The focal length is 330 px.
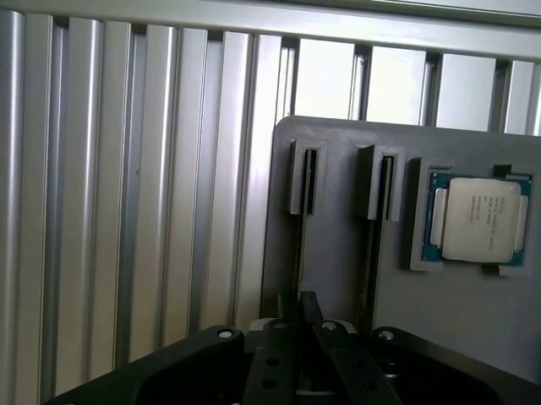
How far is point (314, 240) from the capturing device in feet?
0.58

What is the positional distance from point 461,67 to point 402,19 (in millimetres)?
42

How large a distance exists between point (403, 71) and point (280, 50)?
2.69 inches

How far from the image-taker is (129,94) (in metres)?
0.18

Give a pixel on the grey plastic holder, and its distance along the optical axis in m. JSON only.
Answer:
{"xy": [335, 228], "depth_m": 0.178}

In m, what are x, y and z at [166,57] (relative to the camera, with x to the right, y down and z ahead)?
(-0.055, -0.079, 0.176)

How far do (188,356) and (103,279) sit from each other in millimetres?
116

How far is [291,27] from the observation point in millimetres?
177

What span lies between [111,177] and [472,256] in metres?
0.19

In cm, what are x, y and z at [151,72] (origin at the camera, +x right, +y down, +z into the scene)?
(-6.3, -7.1, 17.6)

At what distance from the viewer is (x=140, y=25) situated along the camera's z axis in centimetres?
17.5

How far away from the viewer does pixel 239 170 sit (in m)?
0.18

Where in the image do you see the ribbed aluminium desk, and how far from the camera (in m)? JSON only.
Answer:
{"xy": [127, 186], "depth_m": 0.181}

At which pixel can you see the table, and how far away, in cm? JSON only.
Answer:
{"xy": [127, 211], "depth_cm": 18.2}

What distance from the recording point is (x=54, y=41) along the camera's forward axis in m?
0.17

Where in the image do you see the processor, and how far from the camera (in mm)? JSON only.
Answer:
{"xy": [479, 218], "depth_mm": 165}

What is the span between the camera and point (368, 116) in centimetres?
18.1

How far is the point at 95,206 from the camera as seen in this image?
18.0 cm
